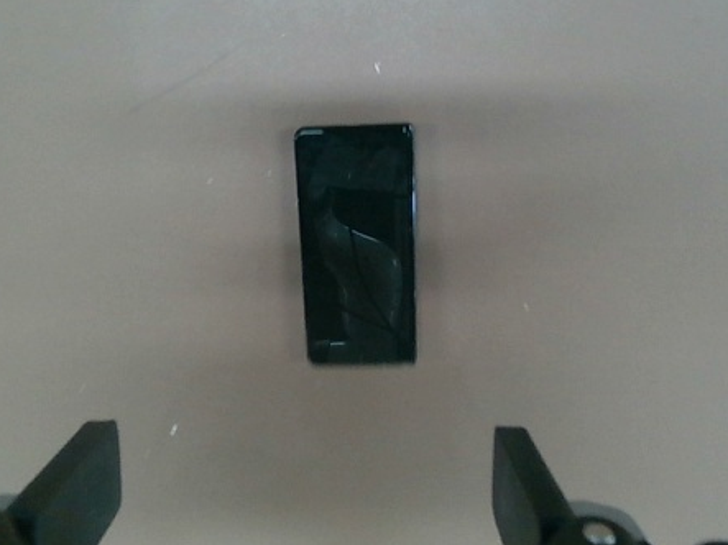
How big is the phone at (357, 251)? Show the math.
True size: about 15.6 cm
Edge pixels: (353, 125), (361, 365)
Size in pixels = sqrt((361 - 353)^2 + (365 - 125)^2) = 240 px
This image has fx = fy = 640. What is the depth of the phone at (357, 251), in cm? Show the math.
Depth = focal length * true size / size in pixels = 640 * 15.6 / 240 = 41.6 cm
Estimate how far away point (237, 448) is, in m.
0.443
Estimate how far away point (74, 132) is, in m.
0.385
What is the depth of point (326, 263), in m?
0.397
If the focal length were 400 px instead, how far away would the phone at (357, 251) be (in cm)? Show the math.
Depth = focal length * true size / size in pixels = 400 * 15.6 / 240 = 26.0 cm
